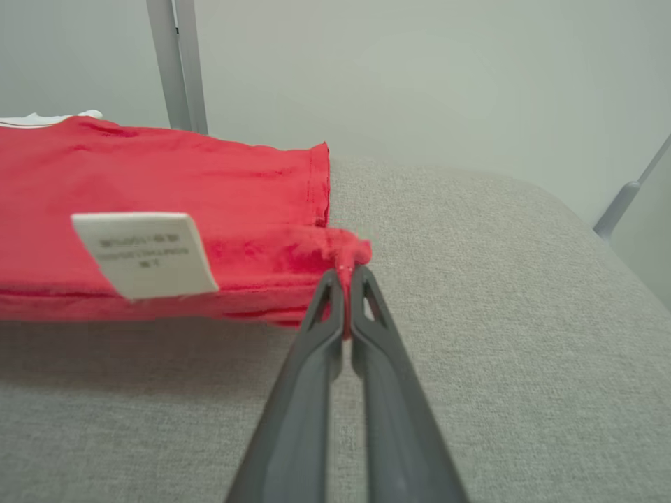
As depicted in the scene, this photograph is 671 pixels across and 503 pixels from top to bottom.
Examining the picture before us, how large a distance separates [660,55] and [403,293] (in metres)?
0.776

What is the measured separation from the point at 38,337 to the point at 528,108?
0.796m

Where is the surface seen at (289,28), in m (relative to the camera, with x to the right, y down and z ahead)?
(-0.077, -0.373, 0.570)

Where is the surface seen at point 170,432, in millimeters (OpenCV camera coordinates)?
(-73, 80, 151)

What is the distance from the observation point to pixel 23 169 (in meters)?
0.272

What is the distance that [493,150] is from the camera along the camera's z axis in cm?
72.3

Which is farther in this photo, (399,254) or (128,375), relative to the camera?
(399,254)

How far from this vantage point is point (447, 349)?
0.203 m

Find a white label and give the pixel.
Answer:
(145,253)

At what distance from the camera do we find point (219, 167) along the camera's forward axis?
1.035 ft

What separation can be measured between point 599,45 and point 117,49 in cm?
85.4

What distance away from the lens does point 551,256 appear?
0.295 meters

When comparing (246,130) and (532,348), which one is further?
(246,130)

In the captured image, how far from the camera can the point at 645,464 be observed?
0.170 m

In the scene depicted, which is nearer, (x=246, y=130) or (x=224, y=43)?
(x=224, y=43)

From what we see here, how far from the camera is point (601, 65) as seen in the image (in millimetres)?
618

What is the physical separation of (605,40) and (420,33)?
336 millimetres

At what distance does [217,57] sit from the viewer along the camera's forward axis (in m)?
0.595
